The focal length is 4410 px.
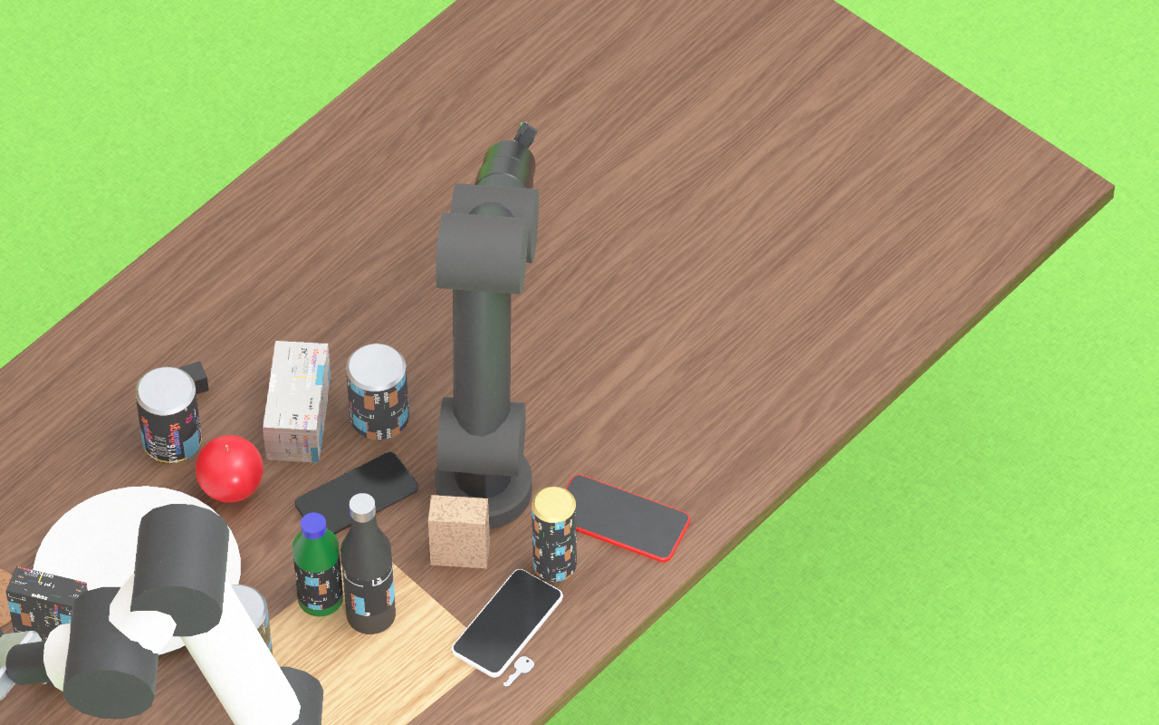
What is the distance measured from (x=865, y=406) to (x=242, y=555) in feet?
2.633

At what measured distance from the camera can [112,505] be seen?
5.435m

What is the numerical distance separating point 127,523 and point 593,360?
62.7 centimetres

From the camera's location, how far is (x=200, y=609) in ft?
15.870

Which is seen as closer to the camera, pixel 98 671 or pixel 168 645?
pixel 98 671

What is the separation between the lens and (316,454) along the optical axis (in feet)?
17.952

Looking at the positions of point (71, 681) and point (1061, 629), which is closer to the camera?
point (71, 681)

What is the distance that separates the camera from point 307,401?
5.457m

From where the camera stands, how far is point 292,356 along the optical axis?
18.040 feet

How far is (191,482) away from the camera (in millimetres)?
5470

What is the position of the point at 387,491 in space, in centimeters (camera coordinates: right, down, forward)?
(-23.8, 15.9, 544.9)

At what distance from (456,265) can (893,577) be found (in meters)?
1.466

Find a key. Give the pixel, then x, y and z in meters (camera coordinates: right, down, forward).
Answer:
(520, 669), at (-0.071, 0.368, 5.296)

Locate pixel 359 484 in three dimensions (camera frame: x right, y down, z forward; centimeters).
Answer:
(-27.3, 15.1, 545.6)

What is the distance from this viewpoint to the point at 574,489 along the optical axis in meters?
5.449

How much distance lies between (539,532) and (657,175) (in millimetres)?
661

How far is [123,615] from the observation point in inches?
190.84

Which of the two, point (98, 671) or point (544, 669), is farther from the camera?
point (544, 669)

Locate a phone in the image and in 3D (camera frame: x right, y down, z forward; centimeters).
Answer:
(507, 623), at (-8.7, 31.4, 533.0)
